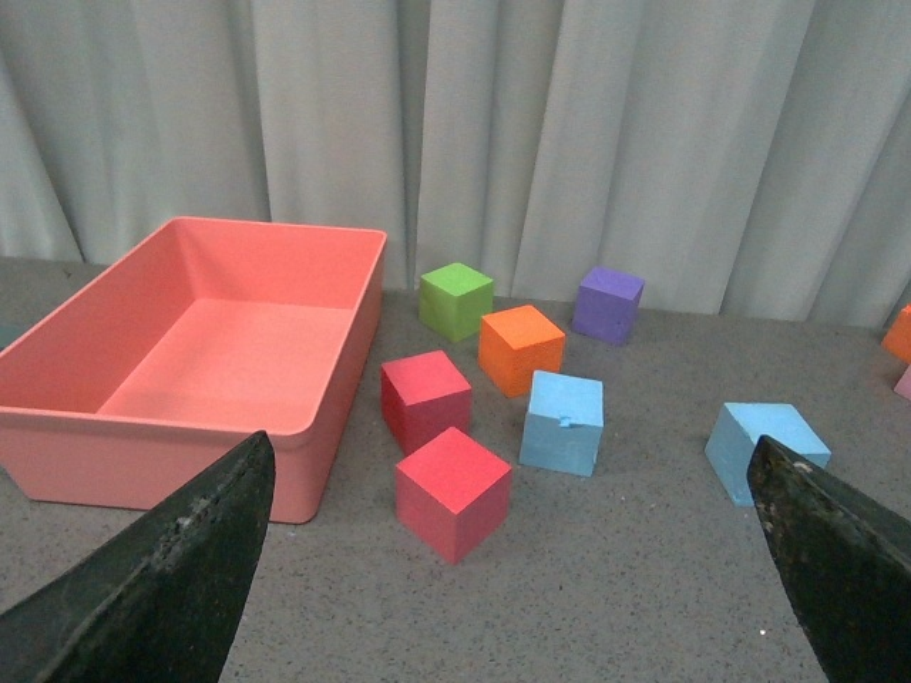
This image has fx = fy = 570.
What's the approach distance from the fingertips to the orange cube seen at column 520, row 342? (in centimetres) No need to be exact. 39
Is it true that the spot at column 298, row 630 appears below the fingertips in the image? yes
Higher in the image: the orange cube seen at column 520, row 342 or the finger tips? the orange cube seen at column 520, row 342
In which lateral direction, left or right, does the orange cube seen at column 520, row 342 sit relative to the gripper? right
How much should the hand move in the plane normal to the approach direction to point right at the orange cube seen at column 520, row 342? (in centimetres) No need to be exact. right: 5; down: 19
